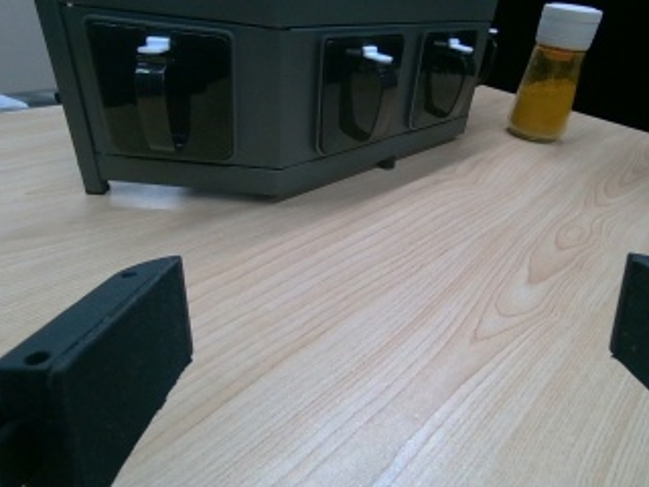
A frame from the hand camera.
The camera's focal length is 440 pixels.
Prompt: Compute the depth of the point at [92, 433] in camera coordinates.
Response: Approximately 2.6 in.

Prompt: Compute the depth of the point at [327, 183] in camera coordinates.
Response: Approximately 14.8 in.

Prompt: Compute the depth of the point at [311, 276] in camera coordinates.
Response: Approximately 10.6 in.

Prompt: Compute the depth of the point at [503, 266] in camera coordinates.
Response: Approximately 11.4 in.

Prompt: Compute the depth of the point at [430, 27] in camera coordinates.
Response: Approximately 14.5 in.

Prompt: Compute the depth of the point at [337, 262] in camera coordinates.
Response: Approximately 11.1 in.

